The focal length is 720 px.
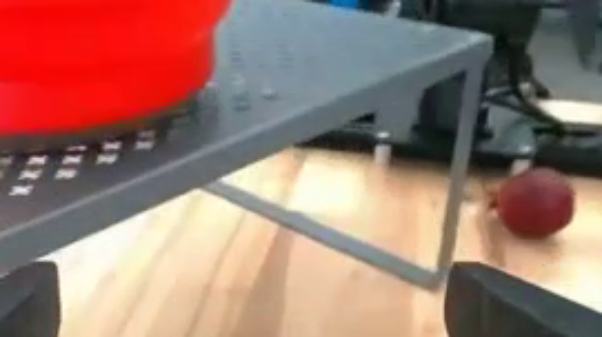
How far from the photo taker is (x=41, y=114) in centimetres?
21.2

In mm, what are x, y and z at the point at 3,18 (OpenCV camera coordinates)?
(-80, -41, 185)

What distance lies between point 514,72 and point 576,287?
21.0 cm

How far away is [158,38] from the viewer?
0.216m

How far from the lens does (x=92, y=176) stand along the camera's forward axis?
0.215 m

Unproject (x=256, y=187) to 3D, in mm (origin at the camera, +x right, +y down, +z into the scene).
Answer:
(-36, 14, 553)

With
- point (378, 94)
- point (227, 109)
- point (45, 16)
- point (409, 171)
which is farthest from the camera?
point (409, 171)

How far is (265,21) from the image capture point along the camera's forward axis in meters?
0.403

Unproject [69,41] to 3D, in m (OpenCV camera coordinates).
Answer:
(-0.065, -0.036, 0.197)

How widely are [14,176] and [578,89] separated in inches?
131.29

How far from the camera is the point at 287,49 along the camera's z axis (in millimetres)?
349

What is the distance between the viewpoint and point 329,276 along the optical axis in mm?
451

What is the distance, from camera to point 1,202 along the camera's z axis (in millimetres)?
196

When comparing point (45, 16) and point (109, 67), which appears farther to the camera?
point (109, 67)

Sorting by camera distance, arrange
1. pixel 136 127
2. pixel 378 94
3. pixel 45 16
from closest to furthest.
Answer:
pixel 45 16
pixel 136 127
pixel 378 94

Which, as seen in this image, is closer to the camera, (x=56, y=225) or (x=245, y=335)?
(x=56, y=225)

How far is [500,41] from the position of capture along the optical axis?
22.74 inches

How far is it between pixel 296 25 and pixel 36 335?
322 mm

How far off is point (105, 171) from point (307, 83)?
0.113 m

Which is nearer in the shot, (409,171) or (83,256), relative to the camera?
(83,256)

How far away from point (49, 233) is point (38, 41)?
54 mm

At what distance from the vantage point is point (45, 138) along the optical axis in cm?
21.9

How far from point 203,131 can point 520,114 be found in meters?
0.443
